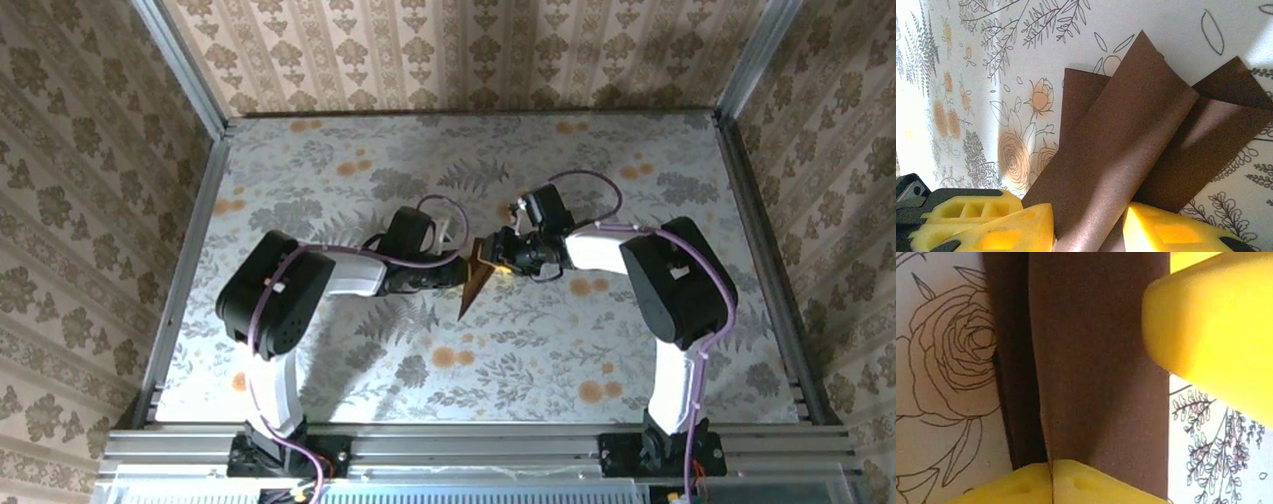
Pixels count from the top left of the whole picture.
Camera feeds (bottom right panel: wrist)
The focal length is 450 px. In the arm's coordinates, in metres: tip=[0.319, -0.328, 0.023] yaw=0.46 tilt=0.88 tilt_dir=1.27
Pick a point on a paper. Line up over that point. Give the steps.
Paper: pixel (1077, 272)
Spot straight below the gripper: (1037, 481)
Offset right in the image ≈ 0.008 m
Offset up in the image ≈ 0.045 m
Image right, in the arm's axes = (cos(yaw), sin(yaw)) = (cos(0.46), sin(0.46)) = (0.896, 0.444)
Image up, in the arm's axes = (-sin(yaw), cos(yaw)) = (-0.444, 0.896)
Move = offset right · image right + offset up · image up = 0.008 · (0.896, 0.444) + 0.045 · (-0.444, 0.896) = (-0.013, 0.044) m
New position = tip + move = (0.319, -0.328) + (-0.013, 0.044) = (0.306, -0.284) m
Length of the move = √((-0.013)² + 0.044²) = 0.046 m
Already lined up (within 0.02 m)? 0.046 ≥ 0.02, so no
